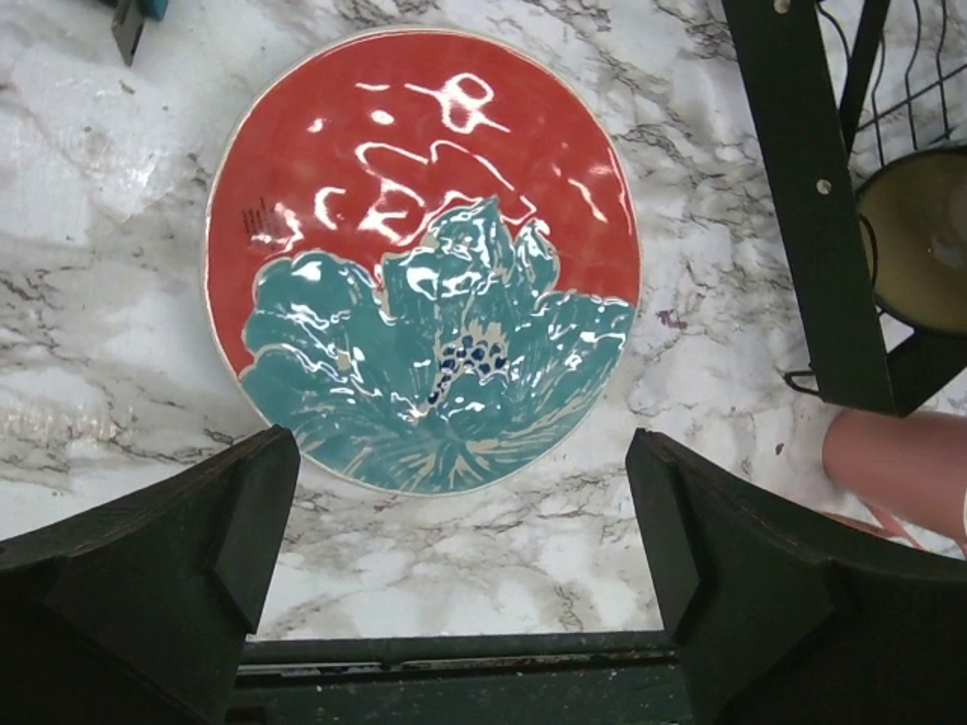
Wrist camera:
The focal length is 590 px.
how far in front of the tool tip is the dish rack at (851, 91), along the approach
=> 0.212 m.
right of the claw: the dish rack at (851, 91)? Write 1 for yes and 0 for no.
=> 1
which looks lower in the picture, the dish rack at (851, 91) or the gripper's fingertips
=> The gripper's fingertips.
